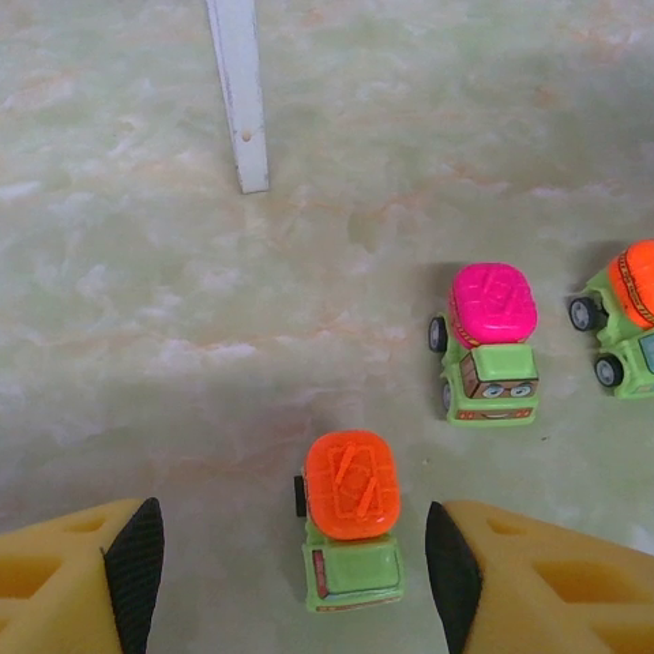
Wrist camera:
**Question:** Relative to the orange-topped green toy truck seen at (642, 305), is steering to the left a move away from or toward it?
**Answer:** away from

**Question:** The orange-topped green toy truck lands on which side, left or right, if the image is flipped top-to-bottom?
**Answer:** right

